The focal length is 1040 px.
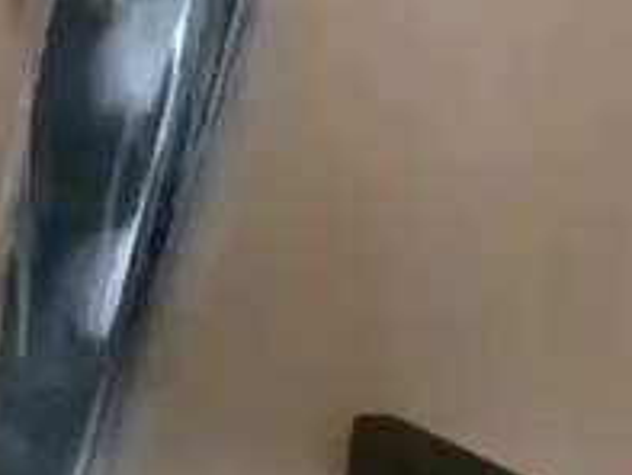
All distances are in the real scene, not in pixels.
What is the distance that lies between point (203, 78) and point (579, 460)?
0.060 m

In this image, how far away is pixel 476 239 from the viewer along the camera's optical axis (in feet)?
0.383

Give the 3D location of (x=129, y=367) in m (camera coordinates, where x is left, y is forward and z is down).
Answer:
(0.019, 0.106, 0.013)

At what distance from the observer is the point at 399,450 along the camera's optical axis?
9.9cm

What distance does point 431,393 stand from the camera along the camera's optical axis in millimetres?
118

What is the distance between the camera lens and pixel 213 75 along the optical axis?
4.04 inches

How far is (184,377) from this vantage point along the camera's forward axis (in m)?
0.111

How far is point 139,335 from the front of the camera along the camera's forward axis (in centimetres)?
10.6

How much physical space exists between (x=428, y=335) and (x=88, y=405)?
3.8cm

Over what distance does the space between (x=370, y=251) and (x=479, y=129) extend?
0.055 ft

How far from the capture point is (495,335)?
0.390 ft

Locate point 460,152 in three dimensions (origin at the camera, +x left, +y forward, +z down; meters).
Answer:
(-0.014, 0.115, -0.009)

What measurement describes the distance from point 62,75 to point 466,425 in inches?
2.29

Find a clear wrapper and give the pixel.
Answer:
[101, 235]

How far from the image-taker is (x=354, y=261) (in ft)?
0.373
